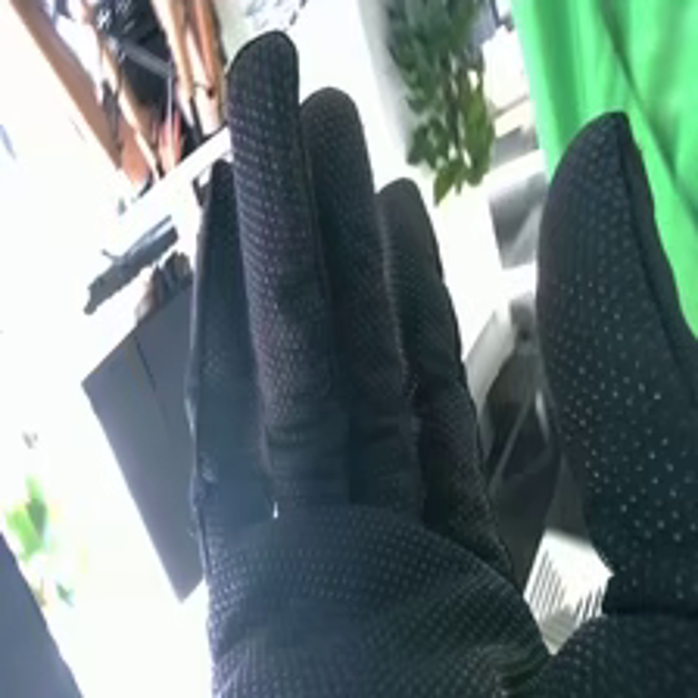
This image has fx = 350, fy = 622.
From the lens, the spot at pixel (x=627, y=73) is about 1197mm away.
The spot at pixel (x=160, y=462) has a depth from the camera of 793mm.
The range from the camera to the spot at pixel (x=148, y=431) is 781mm.
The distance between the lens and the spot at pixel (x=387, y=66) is 3084mm.
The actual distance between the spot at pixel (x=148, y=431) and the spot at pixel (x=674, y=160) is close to 1675mm.
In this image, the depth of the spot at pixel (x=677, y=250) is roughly 1256mm.
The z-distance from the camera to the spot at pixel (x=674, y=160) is 1193mm.
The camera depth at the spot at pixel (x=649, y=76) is 1171mm.
